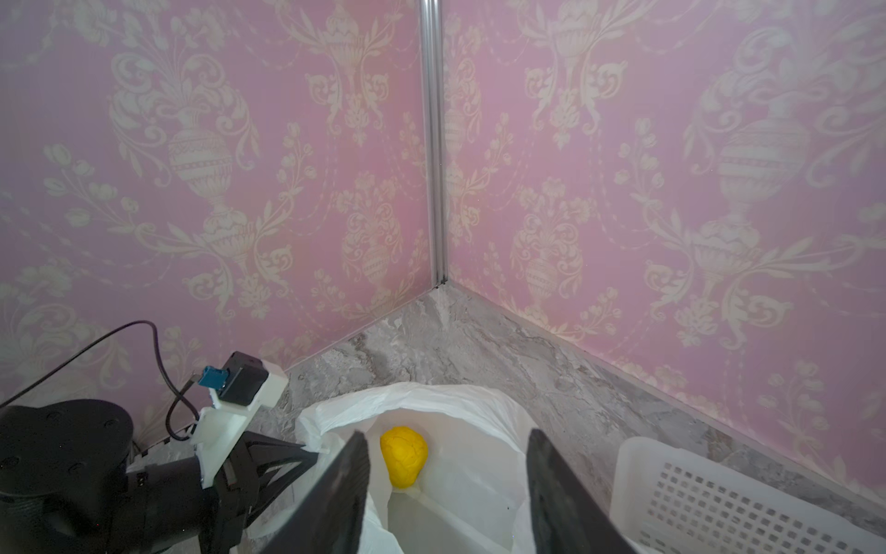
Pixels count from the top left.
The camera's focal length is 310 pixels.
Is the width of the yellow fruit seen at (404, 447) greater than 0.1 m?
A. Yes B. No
B
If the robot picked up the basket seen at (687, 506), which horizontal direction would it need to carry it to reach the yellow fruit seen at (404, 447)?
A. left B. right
A
